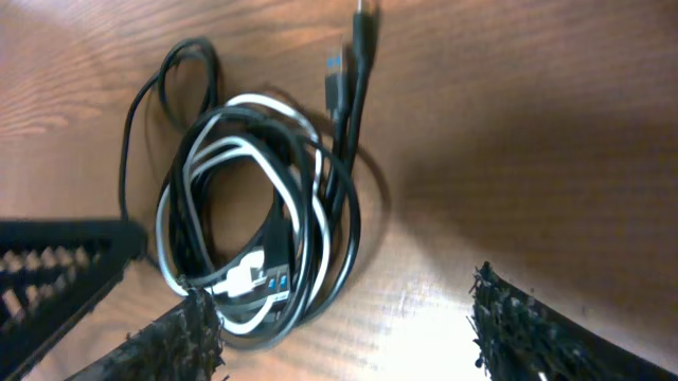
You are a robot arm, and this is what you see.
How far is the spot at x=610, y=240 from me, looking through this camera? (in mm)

roughly 113mm

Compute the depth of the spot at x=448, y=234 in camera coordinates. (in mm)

roughly 141mm

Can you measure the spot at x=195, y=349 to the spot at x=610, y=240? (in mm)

roughly 131mm

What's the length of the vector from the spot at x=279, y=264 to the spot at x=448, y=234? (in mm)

roughly 80mm

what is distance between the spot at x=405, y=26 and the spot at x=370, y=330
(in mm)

roughly 141mm

